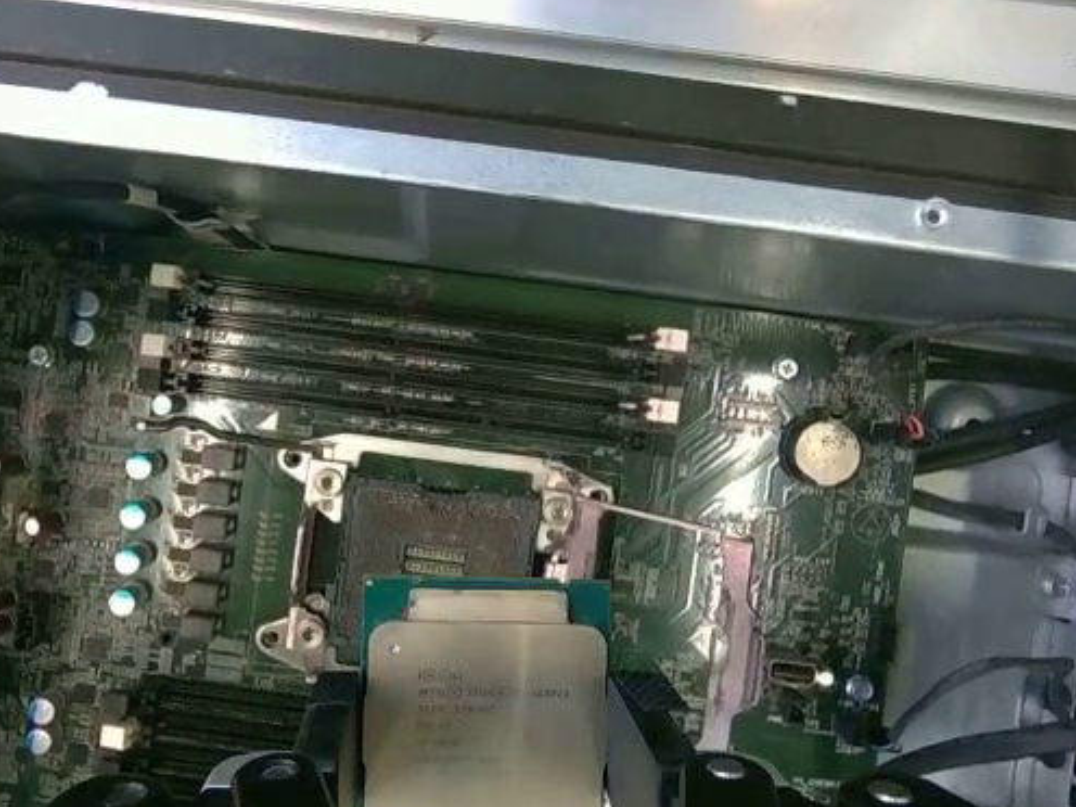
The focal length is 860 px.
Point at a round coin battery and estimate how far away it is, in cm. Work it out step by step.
Pixel: (821, 450)
Edges: (782, 453), (862, 453)
Size in pixels = 862 - 782 = 80 px
True size ≈ 2.4 cm
Depth = focal length * true size / size in pixels = 860 * 2.4 / 80 = 25.8 cm
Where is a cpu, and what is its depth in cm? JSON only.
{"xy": [484, 723], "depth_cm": 15.2}
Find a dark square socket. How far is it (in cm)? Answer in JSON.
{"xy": [432, 543], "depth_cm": 26.3}
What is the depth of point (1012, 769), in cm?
27.7
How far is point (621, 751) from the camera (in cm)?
14.0
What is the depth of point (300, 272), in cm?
26.7
